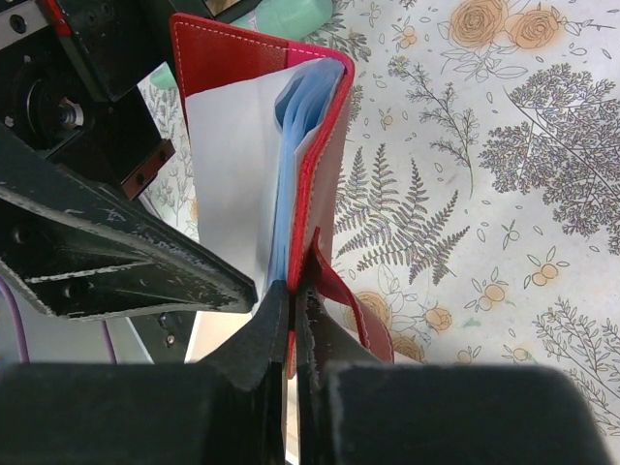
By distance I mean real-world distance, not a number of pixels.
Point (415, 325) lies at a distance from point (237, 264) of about 20 cm.
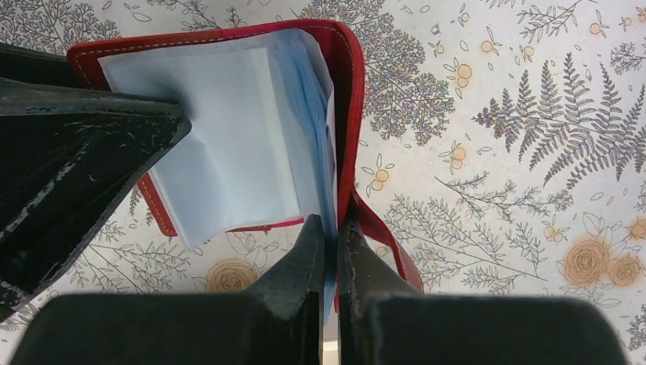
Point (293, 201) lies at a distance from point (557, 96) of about 23 cm.
